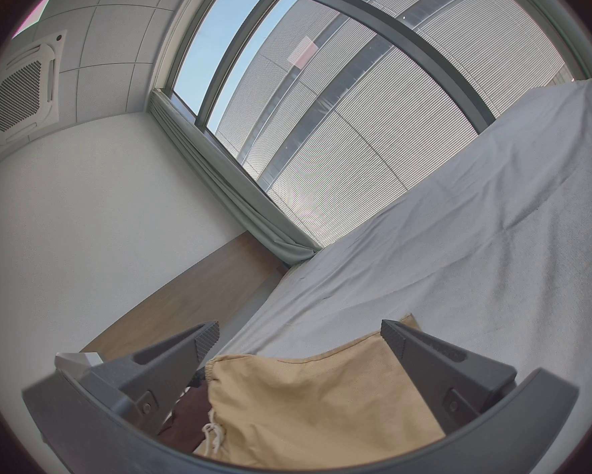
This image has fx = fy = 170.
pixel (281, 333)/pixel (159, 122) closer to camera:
pixel (281, 333)
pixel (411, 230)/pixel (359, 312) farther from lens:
pixel (411, 230)
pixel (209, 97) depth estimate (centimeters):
118.6
